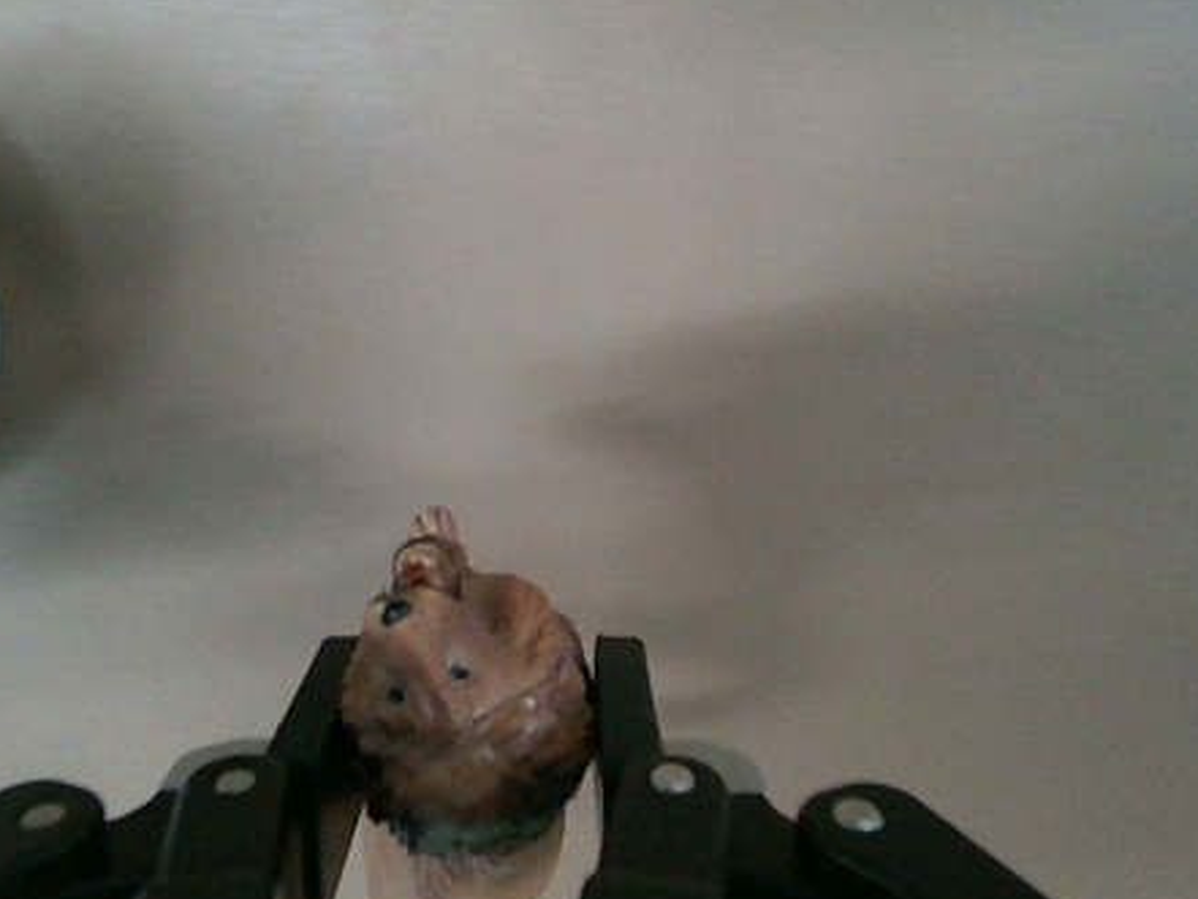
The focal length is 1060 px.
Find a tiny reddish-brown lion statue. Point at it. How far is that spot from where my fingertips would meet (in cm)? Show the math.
Where the fingertips would meet: pixel (480, 741), depth ≈ 16.4 cm
Tiny reddish-brown lion statue: pixel (463, 723), depth ≈ 12.0 cm
Ahead = object depth - fingertip depth = 12.0 - 16.4 = -4.4 cm
Right of the fingertips ≈ 0.1 cm
Down from the fingertips ≈ -1.9 cm
Total distance = √(ahead² + right² + down²) = √((-4.4)² + 0.1² + (-1.9)²) = 4.8 cm
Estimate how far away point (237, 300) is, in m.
0.240
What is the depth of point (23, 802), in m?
0.110
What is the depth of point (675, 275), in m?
0.227
